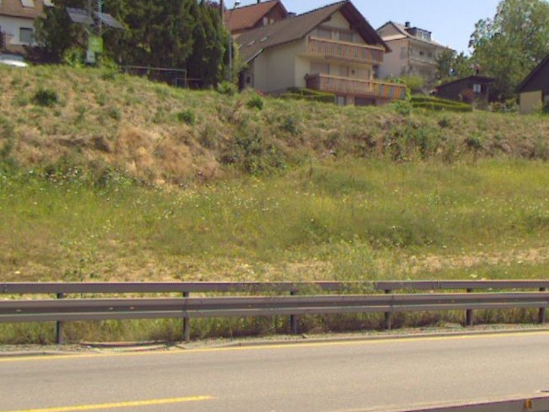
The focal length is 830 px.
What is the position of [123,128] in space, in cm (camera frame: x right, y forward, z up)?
(-632, 3533, 311)

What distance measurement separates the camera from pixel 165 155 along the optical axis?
36.4 meters

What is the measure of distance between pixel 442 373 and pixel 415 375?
0.31 m

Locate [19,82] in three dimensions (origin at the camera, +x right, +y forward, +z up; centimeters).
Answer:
(-1116, 3726, 518)

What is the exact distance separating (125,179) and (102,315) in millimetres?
18757

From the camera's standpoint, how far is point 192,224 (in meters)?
26.5

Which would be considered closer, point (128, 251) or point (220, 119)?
point (128, 251)

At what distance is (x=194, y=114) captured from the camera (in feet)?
137

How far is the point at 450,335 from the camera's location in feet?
44.3

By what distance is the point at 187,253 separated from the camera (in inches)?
920

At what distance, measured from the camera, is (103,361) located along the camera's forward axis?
10.2 metres

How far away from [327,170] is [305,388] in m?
30.8

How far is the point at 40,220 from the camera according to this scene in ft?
83.5

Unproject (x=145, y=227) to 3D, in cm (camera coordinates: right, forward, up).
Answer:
(-395, 2583, -66)

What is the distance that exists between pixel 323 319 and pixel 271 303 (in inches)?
50.3

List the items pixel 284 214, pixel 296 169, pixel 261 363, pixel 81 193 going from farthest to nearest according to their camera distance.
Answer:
pixel 296 169 > pixel 81 193 > pixel 284 214 > pixel 261 363

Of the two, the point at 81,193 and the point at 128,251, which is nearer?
the point at 128,251

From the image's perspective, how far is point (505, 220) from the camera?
108 ft

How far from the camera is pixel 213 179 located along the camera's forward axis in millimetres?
36901

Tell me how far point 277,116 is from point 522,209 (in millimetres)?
17294

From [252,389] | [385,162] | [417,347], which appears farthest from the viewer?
[385,162]

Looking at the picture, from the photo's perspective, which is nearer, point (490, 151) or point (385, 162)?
point (385, 162)

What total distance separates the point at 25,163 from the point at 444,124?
2917cm
